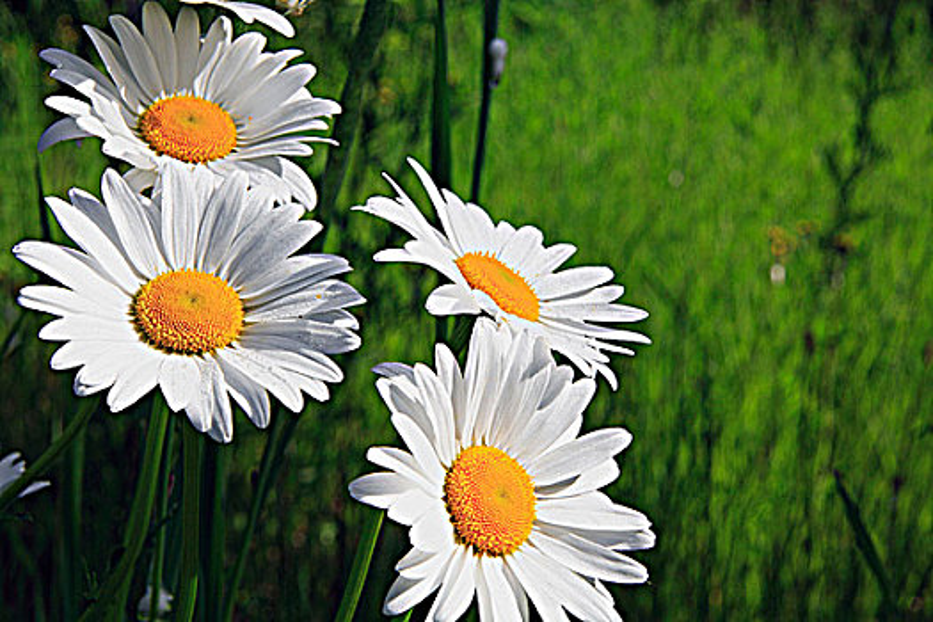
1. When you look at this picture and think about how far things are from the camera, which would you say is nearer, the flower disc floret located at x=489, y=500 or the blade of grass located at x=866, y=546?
It looks like the flower disc floret is nearer.
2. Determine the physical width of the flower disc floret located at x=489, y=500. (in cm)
It measures about 1.7 cm.
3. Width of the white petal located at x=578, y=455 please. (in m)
Best guess: 0.005 m.
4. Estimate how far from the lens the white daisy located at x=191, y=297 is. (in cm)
It's 21.6 cm away.
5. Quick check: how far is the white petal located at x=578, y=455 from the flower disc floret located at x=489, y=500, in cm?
Just about 1.8 cm.
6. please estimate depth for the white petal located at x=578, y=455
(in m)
I'd estimate 0.223 m.
